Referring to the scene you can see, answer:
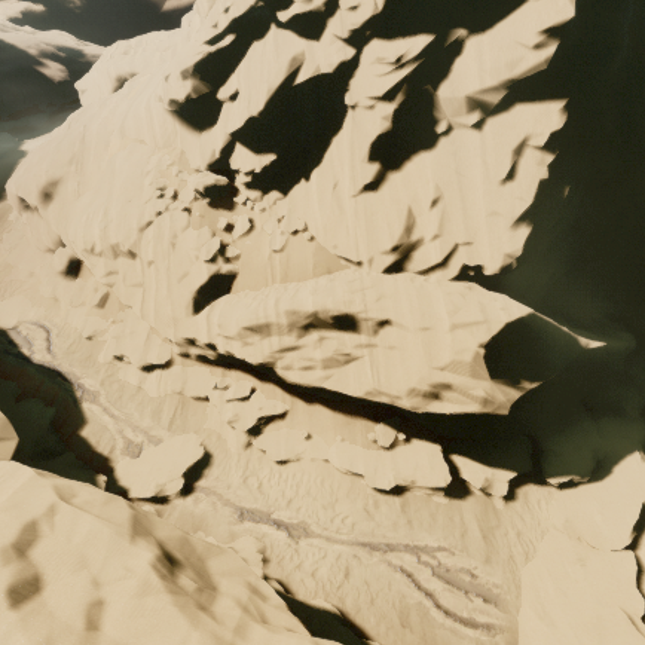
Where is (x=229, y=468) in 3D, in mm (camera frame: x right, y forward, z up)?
(-2991, 16760, -4803)

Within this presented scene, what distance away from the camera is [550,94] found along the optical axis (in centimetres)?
1259

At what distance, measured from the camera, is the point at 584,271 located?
16018 millimetres

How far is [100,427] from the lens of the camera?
17861mm

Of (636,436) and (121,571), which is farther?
(636,436)

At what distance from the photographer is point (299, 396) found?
1737cm

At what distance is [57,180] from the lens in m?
24.3

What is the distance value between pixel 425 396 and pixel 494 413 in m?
2.15

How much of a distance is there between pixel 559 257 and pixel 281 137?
11005 millimetres

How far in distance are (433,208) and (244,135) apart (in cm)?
846

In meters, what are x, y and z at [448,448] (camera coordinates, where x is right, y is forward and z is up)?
(4.34, 16.20, -4.19)

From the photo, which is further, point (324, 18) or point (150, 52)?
point (150, 52)

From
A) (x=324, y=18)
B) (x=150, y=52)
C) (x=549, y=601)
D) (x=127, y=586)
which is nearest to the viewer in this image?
(x=127, y=586)

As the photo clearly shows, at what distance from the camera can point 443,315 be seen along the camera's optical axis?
14.4 metres

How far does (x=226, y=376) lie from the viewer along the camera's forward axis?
18.8 metres

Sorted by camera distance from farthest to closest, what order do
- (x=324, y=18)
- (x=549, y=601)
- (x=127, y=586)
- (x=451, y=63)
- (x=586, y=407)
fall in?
(x=586, y=407)
(x=324, y=18)
(x=451, y=63)
(x=549, y=601)
(x=127, y=586)

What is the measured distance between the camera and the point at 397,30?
46.0ft

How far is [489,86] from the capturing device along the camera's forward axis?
13.1m

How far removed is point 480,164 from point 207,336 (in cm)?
1114

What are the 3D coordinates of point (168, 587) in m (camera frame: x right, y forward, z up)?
(-2.81, 9.72, -4.92)

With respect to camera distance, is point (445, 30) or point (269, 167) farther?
point (269, 167)

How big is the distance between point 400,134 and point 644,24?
8.12m

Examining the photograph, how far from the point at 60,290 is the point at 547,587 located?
22.4 metres
